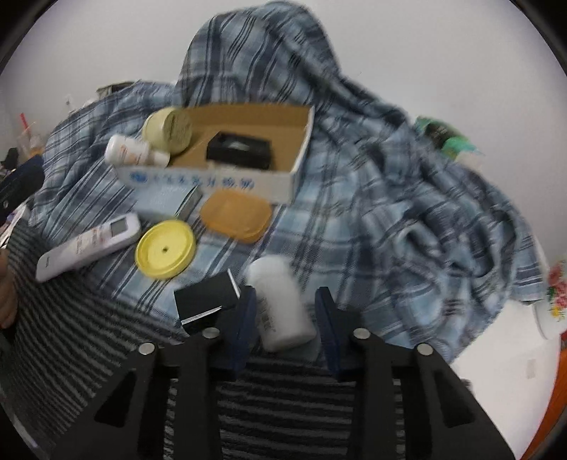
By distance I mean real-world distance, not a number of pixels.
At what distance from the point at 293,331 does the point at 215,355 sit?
51mm

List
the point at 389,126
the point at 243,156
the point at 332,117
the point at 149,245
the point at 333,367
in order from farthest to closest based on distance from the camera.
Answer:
the point at 332,117 → the point at 389,126 → the point at 243,156 → the point at 149,245 → the point at 333,367

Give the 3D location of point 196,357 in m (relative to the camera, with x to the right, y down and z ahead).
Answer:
(-0.030, 0.042, 0.063)

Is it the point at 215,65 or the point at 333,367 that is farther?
the point at 215,65

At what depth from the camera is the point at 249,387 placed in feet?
0.323

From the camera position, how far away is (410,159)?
0.217m

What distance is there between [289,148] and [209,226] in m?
0.164

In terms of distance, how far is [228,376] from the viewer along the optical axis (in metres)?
0.064

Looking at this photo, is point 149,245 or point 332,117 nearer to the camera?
point 149,245

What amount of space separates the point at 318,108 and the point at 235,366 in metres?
0.349

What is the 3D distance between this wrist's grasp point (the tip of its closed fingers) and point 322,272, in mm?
50

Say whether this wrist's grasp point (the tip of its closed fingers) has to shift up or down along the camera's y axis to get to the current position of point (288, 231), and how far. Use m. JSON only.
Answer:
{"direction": "up", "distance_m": 0.041}

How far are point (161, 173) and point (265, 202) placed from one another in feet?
0.413

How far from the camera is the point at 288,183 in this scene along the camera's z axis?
0.629 feet

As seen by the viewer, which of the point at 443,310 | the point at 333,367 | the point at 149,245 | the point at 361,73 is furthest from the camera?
the point at 361,73

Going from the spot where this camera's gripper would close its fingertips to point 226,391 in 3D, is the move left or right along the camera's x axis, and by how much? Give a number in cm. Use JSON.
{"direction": "left", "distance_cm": 3.2}

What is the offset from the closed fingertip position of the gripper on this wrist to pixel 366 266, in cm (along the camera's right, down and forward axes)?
(6.4, -1.3, 3.0)

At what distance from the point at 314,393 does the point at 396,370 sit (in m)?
0.052

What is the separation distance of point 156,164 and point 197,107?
0.151 m

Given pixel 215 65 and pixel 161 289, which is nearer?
pixel 161 289

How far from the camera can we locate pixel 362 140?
0.262m

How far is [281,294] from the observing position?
12.5 centimetres

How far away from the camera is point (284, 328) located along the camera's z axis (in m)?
0.110

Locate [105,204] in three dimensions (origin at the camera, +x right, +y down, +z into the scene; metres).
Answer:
(-0.245, -0.045, 0.226)

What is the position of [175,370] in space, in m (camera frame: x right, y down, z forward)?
(-0.039, 0.049, 0.062)

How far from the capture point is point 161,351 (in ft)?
0.220

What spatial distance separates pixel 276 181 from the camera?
19.2cm
